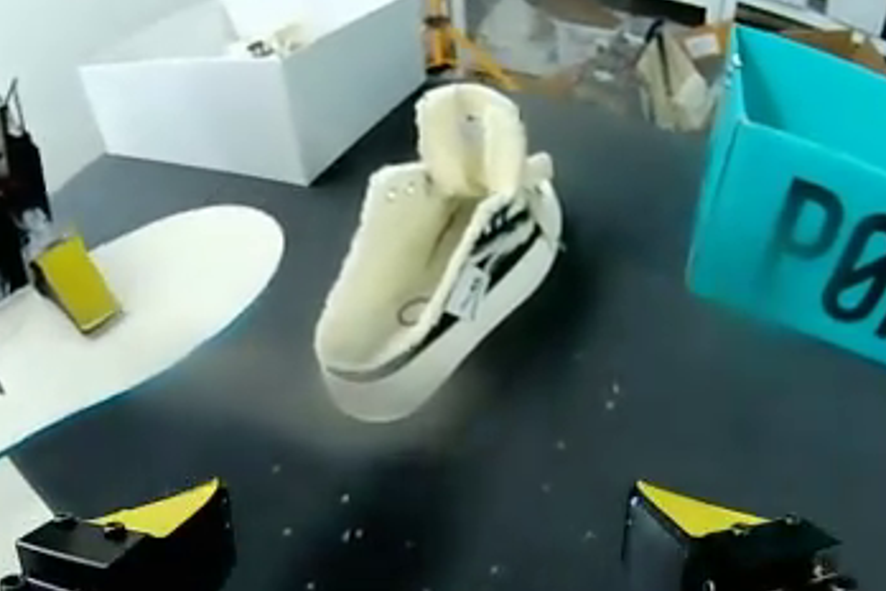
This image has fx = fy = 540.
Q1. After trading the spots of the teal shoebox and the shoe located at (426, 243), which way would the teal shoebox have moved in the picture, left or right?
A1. left

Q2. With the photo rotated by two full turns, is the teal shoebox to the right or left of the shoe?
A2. right

